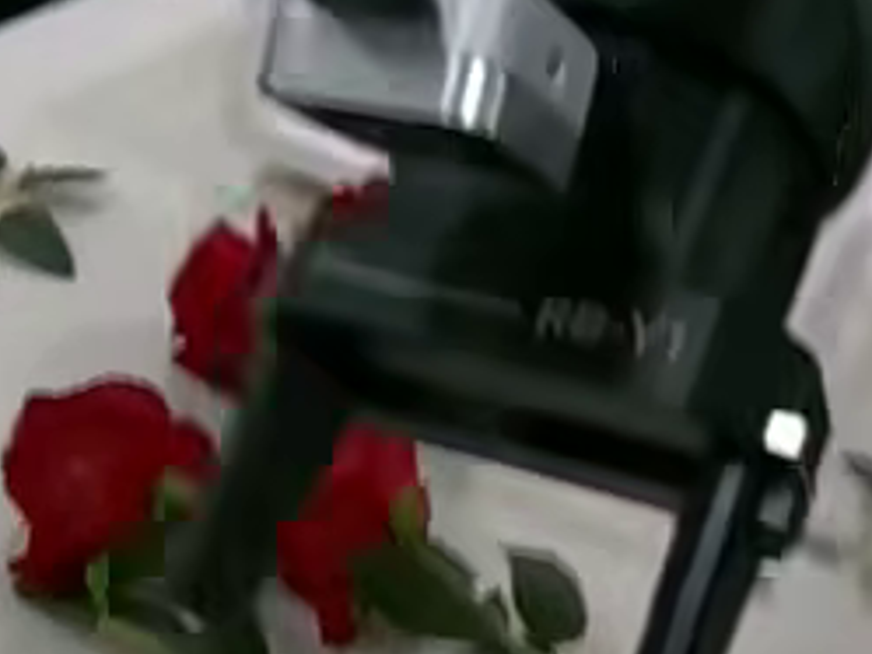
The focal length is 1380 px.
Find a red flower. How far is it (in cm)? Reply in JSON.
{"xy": [215, 299], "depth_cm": 61.3}
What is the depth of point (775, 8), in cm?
27.2
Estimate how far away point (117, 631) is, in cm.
50.9
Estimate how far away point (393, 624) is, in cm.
54.2
